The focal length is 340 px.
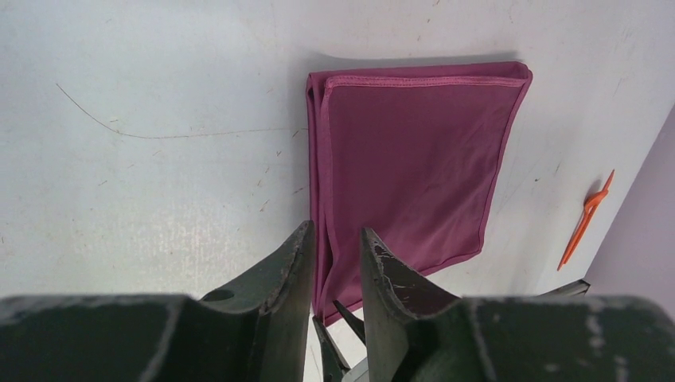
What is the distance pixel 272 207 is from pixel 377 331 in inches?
8.17

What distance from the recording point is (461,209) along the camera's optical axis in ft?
1.315

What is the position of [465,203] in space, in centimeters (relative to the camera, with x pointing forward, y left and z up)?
(39.7, -14.7, -1.3)

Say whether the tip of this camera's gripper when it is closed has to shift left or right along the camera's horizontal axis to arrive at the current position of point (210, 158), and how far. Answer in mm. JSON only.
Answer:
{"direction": "left", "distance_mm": 86}

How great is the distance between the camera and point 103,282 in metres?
0.230

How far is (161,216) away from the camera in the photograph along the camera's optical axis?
231 millimetres

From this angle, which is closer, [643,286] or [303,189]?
[303,189]

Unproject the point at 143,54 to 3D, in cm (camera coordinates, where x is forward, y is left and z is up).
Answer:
(19.0, 11.0, 7.7)

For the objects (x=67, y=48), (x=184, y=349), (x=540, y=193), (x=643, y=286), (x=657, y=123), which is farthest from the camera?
(x=643, y=286)

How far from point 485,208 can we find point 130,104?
1.263 feet

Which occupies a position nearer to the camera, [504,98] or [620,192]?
[504,98]

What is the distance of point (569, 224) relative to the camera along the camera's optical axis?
59.2 cm

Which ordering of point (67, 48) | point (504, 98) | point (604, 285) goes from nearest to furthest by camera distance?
point (67, 48) < point (504, 98) < point (604, 285)

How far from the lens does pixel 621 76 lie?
0.474m

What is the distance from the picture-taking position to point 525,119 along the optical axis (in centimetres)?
39.9

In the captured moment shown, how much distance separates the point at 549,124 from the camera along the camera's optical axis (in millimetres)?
429

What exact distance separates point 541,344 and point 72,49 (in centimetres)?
22.9

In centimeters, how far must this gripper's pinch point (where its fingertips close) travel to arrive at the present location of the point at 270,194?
13.0

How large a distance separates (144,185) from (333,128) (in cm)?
13.4

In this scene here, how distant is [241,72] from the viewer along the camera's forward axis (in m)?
0.220

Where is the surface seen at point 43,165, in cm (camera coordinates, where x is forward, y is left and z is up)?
(18.7, 16.3, 1.5)

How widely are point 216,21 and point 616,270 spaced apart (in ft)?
2.983

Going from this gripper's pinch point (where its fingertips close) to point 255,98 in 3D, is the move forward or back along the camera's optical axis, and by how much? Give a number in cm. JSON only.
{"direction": "forward", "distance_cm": 8.2}

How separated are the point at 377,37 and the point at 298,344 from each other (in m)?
0.234

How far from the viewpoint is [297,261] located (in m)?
0.099

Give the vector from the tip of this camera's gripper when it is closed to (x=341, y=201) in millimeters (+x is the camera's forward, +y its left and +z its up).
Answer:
(146, -4, 10)

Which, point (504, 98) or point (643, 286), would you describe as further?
point (643, 286)
